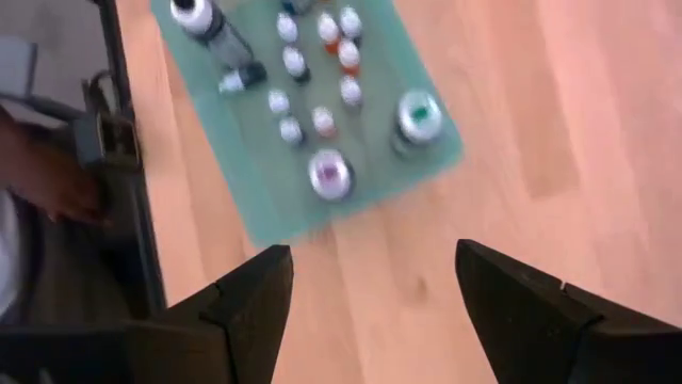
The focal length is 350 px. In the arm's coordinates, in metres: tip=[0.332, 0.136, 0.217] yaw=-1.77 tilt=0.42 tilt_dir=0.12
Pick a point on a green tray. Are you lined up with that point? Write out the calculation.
Green tray: pixel (282, 209)
Where the gripper would land: (387, 221)
Error right in the image ≈ -0.102 m
Error up in the image ≈ 0.011 m
Image right, in the arm's axes = (cos(yaw), sin(yaw)) = (cos(-1.77), sin(-1.77)) = (-0.198, -0.980)
Image up, in the arm's axes = (-sin(yaw), cos(yaw)) = (0.980, -0.198)
Move = error right × image right + error up × image up = -0.102 × (-0.198, -0.980) + 0.011 × (0.980, -0.198) = (0.031, 0.098) m
New position = tip + move = (0.332, 0.136) + (0.031, 0.098) = (0.363, 0.234) m
Length of the move = √(0.031² + 0.098²) = 0.103 m
Lined up (within 0.02 m)? 0.103 ≥ 0.02, so no
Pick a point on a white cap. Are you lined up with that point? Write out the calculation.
White cap: pixel (288, 30)
Where the gripper would land: (387, 221)
Error right in the image ≈ -0.093 m
Error up in the image ≈ 0.184 m
Image right, in the arm's axes = (cos(yaw), sin(yaw)) = (cos(-1.77), sin(-1.77)) = (-0.198, -0.980)
Image up, in the arm's axes = (-sin(yaw), cos(yaw)) = (0.980, -0.198)
Move = error right × image right + error up × image up = -0.093 × (-0.198, -0.980) + 0.184 × (0.980, -0.198) = (0.199, 0.055) m
New position = tip + move = (0.332, 0.136) + (0.199, 0.055) = (0.531, 0.191) m
Length of the move = √(0.199² + 0.055²) = 0.206 m
Lined up (within 0.02 m)? 0.206 ≥ 0.02, so no
